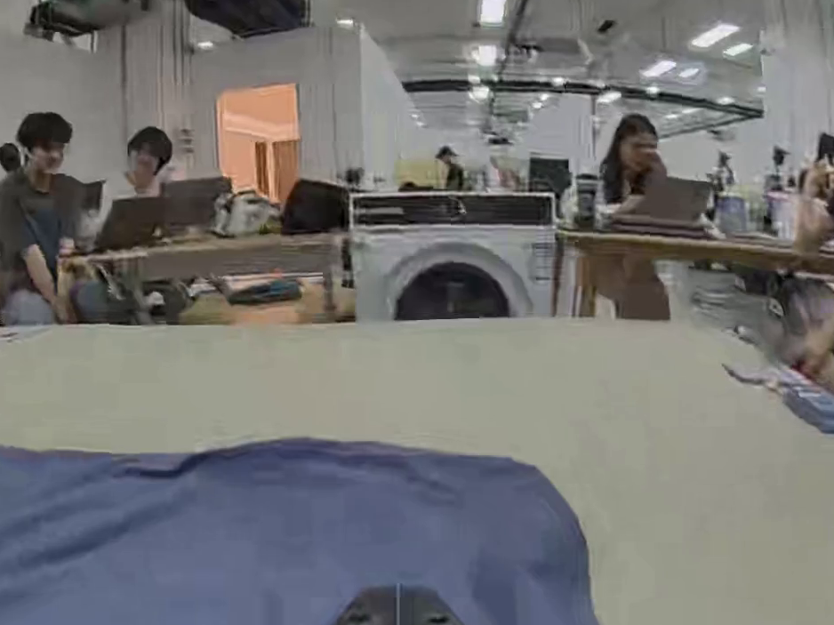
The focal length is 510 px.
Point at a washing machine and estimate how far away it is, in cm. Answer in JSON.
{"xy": [432, 253], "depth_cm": 142.0}
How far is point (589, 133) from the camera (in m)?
7.321
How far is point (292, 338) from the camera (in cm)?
103.9
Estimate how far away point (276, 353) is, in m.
0.932
